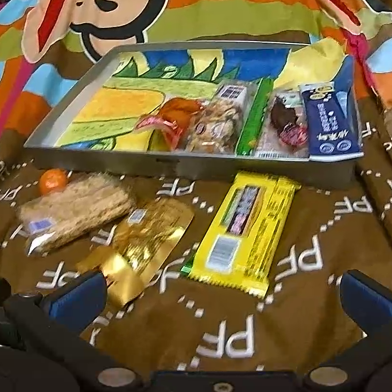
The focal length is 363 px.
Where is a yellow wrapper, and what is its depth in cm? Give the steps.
Location: (244, 235)
Edge pixels: (212, 220), (278, 241)
Size in the image = √((278 − 212)² + (241 − 220)²) = 69 px
True size ≈ 5.0 cm
Distance from the camera = focal length × true size ÷ size in the image = 363 × 5.0 ÷ 69 = 26.3 cm
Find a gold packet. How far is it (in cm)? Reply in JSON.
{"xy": [147, 244], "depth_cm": 26.2}
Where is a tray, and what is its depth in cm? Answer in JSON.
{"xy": [171, 162], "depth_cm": 32.2}
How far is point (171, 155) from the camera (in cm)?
31.5
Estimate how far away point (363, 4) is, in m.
0.54
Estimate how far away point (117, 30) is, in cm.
55.2
